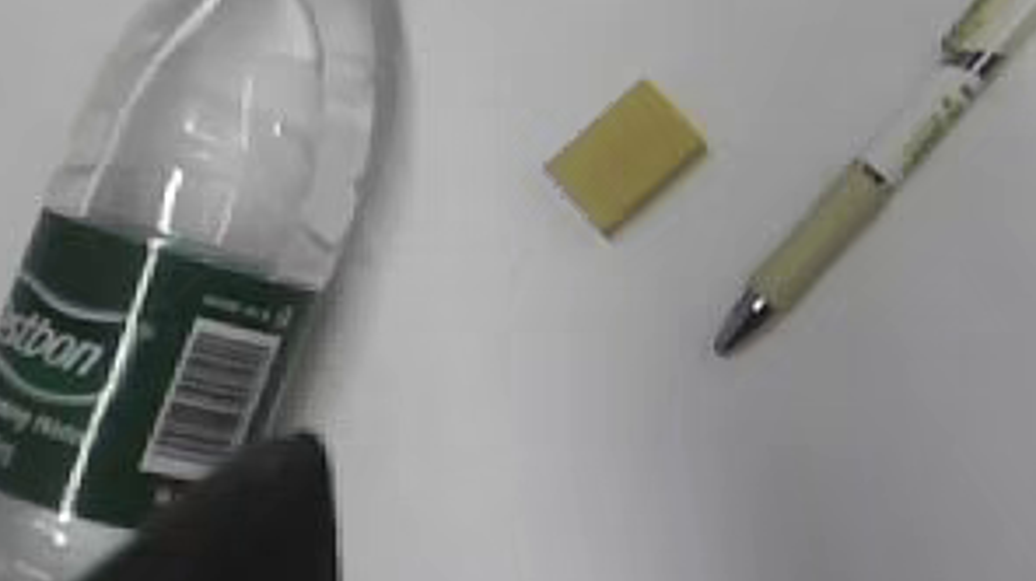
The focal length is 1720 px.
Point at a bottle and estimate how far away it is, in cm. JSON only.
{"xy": [180, 250], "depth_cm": 34.2}
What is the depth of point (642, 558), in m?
0.39
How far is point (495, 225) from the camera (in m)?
0.40
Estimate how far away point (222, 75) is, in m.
0.35
